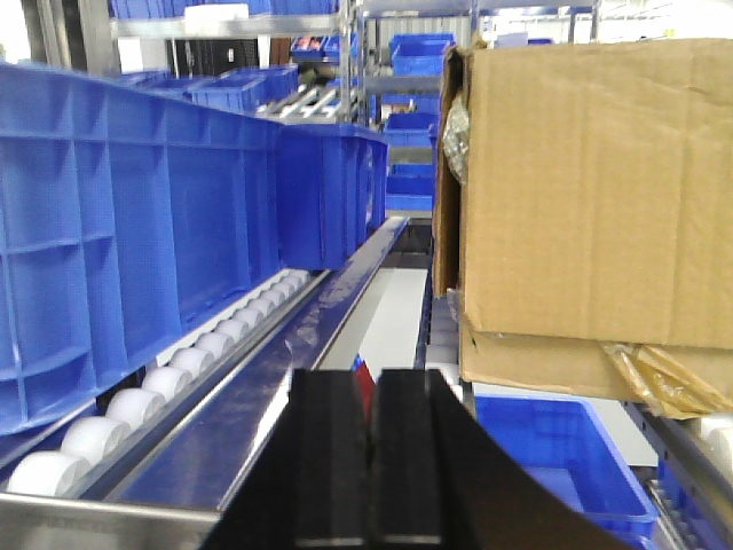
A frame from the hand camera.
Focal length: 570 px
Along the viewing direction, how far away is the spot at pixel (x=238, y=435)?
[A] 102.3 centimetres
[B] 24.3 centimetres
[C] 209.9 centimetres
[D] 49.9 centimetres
[B] 24.3 centimetres

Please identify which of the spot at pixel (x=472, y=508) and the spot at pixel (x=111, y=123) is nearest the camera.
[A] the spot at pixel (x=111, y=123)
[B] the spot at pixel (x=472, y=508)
[B] the spot at pixel (x=472, y=508)

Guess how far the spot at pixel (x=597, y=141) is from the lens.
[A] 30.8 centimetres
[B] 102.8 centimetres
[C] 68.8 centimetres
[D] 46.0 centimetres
[A] 30.8 centimetres

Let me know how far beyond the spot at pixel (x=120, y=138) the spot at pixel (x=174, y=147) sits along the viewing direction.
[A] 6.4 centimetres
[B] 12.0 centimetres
[A] 6.4 centimetres

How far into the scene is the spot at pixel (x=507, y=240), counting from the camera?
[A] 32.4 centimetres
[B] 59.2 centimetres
[A] 32.4 centimetres

